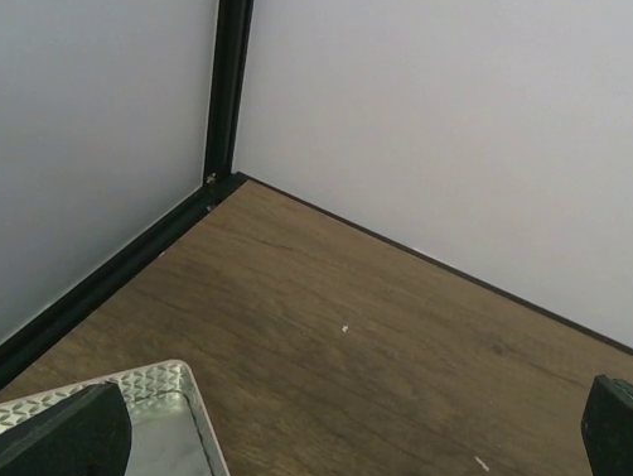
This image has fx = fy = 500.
Is pixel 401,73 or is pixel 78,85 the farther one from the camera?
Pixel 401,73

Which is more close to camera, pixel 341,214 or pixel 517,82?
Pixel 517,82

How far away does pixel 588,322 sit from the point where this was shot? Measure in centimeters. Roughly is fine.
62 cm

Give me the range from the camera to pixel 150,198. Measure in centimeters. Roughly is fine.
62 cm

please estimate depth for pixel 148,4
Measure in centimeters. Roughly is fine.
47 cm

I want to know how far pixel 78,85 is from pixel 588,322. Measure in centimeters. Roughly is fine.
64 cm

